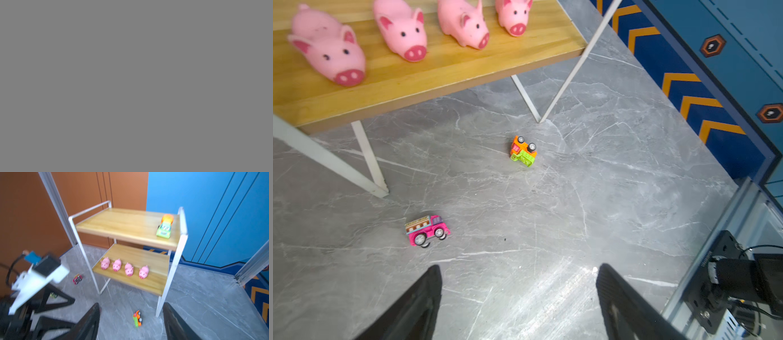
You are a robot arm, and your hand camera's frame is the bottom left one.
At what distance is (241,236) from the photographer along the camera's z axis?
0.457 meters

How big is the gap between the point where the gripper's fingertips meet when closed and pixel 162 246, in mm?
140

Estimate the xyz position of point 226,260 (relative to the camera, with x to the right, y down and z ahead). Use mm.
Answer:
(552, 38, 544)

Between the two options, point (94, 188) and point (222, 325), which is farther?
point (94, 188)

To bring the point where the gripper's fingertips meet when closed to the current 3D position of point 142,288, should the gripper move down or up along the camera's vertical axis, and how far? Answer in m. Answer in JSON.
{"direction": "down", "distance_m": 0.061}

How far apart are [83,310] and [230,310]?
2.130 ft

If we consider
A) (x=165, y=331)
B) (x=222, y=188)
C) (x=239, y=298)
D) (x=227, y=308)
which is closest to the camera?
(x=165, y=331)

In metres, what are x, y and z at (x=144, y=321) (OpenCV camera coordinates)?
(0.056, 0.263, 0.387)

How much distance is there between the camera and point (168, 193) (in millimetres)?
448

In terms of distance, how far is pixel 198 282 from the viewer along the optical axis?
0.516 metres

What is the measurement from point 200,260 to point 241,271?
8.20 inches

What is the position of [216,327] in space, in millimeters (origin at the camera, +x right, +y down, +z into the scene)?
(331, 272, 368)

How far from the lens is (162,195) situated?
1.517ft

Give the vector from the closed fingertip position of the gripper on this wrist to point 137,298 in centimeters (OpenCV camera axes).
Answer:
(2.9, 15.5, 36.1)

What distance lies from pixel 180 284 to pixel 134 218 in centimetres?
42.0

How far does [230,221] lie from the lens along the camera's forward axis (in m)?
0.439

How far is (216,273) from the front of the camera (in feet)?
1.828

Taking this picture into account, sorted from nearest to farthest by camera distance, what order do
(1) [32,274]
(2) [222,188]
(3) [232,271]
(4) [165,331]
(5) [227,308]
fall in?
(1) [32,274]
(4) [165,331]
(2) [222,188]
(5) [227,308]
(3) [232,271]

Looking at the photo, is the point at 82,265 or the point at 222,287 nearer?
the point at 222,287

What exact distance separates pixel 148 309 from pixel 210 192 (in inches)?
21.44

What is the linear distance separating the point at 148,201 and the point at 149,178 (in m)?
0.090

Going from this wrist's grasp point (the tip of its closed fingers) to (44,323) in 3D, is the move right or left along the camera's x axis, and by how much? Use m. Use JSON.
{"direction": "left", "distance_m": 0.130}

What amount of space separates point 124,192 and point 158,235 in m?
0.408

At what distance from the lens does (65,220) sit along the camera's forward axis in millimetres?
726

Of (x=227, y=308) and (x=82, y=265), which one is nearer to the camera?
(x=227, y=308)

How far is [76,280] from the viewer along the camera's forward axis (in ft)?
1.696

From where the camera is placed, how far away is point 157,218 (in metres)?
0.310
